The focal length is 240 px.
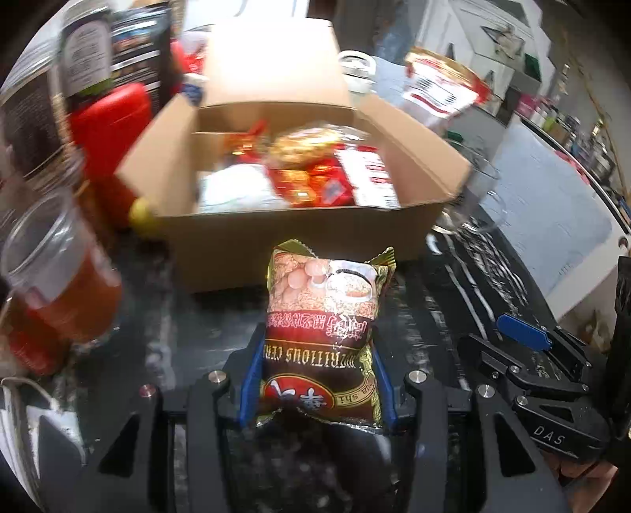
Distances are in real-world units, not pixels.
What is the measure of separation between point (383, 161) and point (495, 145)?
2.07 m

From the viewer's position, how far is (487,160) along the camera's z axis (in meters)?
1.50

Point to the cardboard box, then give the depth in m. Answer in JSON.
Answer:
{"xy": [295, 224], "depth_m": 0.150}

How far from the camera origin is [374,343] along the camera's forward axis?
96 millimetres

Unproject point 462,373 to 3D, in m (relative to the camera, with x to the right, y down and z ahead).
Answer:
(0.137, 0.099, 0.179)

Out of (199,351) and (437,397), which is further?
(199,351)

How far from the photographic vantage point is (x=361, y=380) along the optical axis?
0.09 meters

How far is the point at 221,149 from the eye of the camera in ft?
0.74

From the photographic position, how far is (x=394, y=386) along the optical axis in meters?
0.07

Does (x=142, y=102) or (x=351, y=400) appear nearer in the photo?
(x=351, y=400)

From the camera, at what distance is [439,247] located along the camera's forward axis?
10.95 inches

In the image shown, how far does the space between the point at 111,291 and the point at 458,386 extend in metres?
0.31

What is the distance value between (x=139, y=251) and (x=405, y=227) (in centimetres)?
25.9

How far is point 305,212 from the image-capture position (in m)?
0.14

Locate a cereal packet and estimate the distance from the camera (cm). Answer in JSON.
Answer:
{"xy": [322, 328], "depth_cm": 9.2}

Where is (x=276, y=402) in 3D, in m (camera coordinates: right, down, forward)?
(-0.016, 0.056, 0.089)

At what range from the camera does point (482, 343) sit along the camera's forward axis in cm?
12.3

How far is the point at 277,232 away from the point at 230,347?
94 mm

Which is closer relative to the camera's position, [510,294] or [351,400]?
[351,400]
